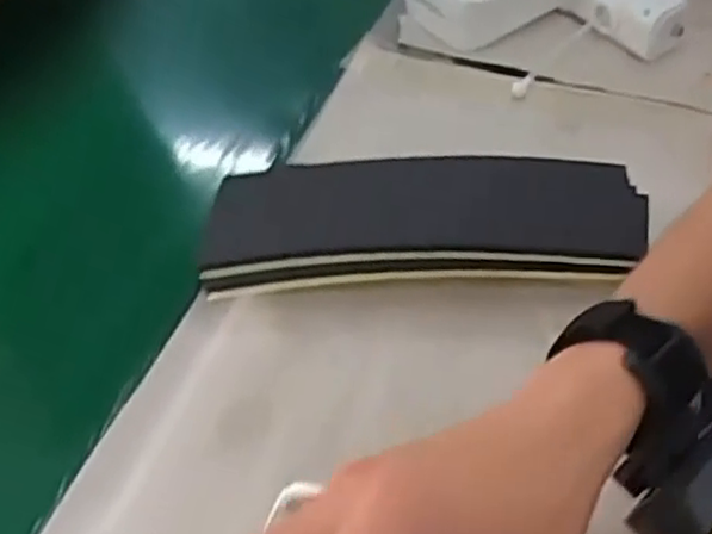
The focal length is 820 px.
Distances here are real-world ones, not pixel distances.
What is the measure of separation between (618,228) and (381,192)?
0.190 metres

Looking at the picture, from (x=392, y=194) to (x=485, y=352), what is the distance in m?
0.156

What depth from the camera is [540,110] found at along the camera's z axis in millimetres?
680

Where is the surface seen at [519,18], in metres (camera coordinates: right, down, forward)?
(0.156, -0.237, 0.767)

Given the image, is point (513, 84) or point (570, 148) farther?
point (513, 84)

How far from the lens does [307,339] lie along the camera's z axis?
0.561 meters

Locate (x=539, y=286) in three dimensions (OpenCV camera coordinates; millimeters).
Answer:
(126, 14, 551)

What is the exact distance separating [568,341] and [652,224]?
33.9 cm

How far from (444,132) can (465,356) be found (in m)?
0.184

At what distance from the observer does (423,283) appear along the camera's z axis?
1.836ft

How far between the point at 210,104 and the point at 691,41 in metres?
1.499

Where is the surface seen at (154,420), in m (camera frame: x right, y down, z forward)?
(-0.118, 0.094, 0.542)

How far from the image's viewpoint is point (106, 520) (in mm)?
516

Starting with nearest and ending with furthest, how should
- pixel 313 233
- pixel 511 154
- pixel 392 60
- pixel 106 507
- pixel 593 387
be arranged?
pixel 593 387
pixel 106 507
pixel 511 154
pixel 313 233
pixel 392 60

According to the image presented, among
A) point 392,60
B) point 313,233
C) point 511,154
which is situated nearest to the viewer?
point 511,154

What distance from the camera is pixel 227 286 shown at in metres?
0.581

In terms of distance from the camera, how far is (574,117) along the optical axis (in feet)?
2.220

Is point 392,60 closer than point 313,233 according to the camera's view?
No

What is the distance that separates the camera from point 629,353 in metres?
0.310

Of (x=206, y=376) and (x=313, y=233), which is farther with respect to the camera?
(x=313, y=233)

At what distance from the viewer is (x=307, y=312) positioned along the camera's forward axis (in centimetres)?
56.8

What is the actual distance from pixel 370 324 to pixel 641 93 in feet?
1.104

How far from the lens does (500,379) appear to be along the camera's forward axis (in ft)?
1.770
